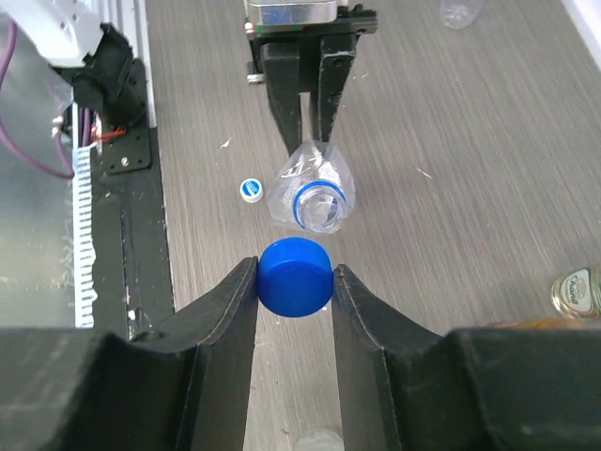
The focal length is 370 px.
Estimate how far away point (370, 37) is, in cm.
60.3
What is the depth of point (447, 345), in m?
0.040
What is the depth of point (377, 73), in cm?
58.1
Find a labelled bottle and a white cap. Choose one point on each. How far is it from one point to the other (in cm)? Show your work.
Labelled bottle: at (316, 202), depth ≈ 21.9 cm
White cap: at (250, 189), depth ≈ 50.8 cm
Gap across the image ≈ 8.8 cm
Depth gap = 50.8 - 21.9 = 28.9 cm
Distance = √(gap across the image² + depth gap²) = √(8.8² + 28.9²) = 30.2 cm
